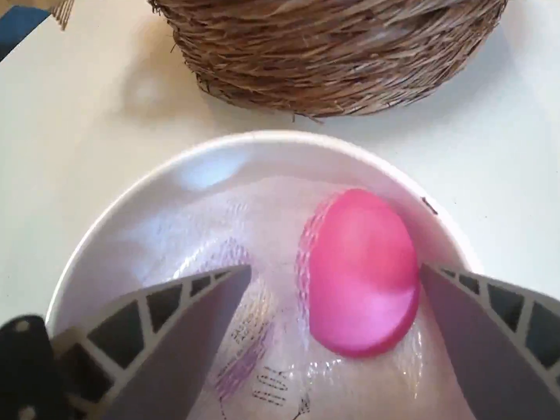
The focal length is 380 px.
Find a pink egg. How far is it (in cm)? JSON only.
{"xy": [360, 260], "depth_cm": 11.1}
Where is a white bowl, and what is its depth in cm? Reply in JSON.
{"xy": [109, 263], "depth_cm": 12.6}
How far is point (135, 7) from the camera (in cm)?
26.8
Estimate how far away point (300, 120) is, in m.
0.20
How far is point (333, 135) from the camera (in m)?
0.20
